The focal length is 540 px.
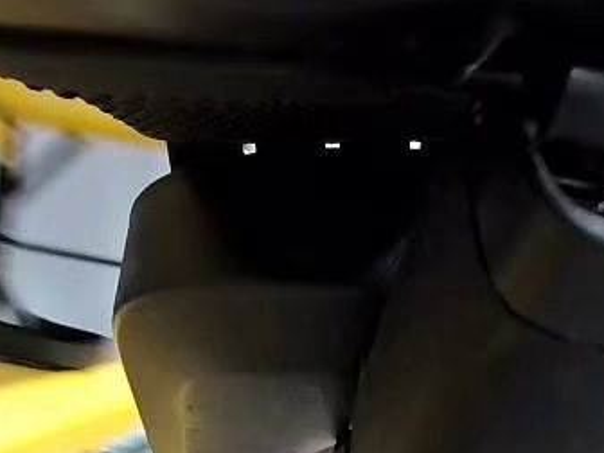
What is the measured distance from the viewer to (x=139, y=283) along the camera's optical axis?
0.309 feet

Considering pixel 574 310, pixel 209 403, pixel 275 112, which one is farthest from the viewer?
pixel 209 403

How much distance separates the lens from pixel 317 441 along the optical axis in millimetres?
96

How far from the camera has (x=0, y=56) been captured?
67 millimetres

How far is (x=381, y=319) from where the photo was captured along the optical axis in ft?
0.263

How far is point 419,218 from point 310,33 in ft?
0.090

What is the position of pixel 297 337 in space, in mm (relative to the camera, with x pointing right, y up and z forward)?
(-1, -18, 87)

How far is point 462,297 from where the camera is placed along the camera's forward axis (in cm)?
6.3

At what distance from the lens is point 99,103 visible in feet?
0.237

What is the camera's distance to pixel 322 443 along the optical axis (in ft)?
0.314

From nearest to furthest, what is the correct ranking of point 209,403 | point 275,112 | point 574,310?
point 574,310 < point 275,112 < point 209,403

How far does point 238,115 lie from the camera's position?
7.9 centimetres

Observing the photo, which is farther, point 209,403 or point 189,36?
point 209,403

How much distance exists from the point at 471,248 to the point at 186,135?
4.7 cm

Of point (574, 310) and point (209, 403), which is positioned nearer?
point (574, 310)

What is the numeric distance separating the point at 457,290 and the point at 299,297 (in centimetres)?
2.8

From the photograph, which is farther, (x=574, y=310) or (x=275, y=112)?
(x=275, y=112)

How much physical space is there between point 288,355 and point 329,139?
3.5 cm

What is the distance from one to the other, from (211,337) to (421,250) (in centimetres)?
4.1

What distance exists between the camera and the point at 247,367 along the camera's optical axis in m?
0.092

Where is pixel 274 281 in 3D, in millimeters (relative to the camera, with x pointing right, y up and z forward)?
(-4, -9, 84)

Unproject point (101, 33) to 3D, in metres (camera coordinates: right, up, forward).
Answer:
(-0.022, 0.021, 0.063)
